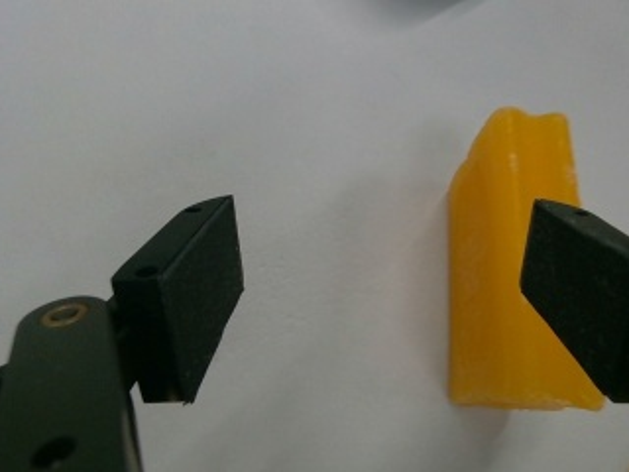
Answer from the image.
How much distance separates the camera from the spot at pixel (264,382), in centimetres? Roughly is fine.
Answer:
~18 centimetres
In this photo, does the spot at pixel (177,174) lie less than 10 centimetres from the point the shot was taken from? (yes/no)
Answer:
no
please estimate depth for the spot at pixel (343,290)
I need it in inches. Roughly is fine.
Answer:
~8 inches
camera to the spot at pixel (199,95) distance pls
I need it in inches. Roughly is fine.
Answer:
~9 inches
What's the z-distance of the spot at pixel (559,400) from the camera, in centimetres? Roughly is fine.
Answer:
~12 centimetres
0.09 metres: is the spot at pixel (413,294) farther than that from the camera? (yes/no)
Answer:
yes
